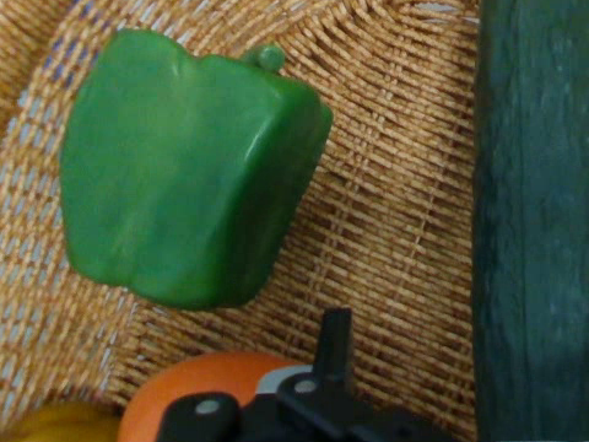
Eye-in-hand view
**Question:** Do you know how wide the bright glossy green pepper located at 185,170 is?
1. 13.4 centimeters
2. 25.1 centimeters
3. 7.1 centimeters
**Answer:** 3. 7.1 centimeters

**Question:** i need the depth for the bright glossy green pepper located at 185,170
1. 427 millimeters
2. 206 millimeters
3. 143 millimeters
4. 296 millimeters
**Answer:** 2. 206 millimeters

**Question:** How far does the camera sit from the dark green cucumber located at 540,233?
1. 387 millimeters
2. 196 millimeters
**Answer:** 2. 196 millimeters

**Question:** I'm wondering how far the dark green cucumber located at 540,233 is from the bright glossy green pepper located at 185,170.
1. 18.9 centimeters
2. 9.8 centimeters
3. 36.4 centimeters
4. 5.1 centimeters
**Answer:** 2. 9.8 centimeters

